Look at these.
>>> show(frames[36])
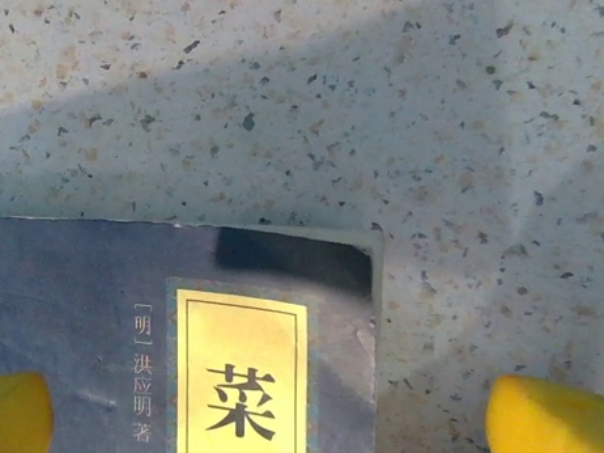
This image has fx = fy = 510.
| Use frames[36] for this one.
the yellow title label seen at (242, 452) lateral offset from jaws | Left 0.5 cm |
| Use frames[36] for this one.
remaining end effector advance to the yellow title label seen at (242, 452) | 0.8 cm |
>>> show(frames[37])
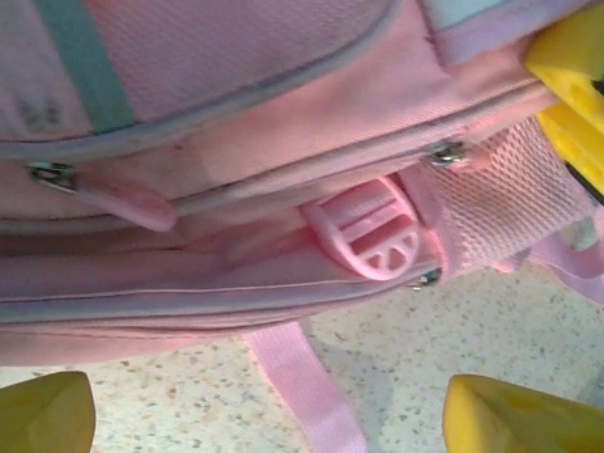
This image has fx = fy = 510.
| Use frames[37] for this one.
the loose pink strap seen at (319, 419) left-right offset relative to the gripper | Right 2.4 cm |
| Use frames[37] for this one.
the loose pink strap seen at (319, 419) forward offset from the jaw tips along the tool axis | 9.9 cm |
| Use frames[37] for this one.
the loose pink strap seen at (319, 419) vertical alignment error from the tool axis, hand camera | Down 11.7 cm |
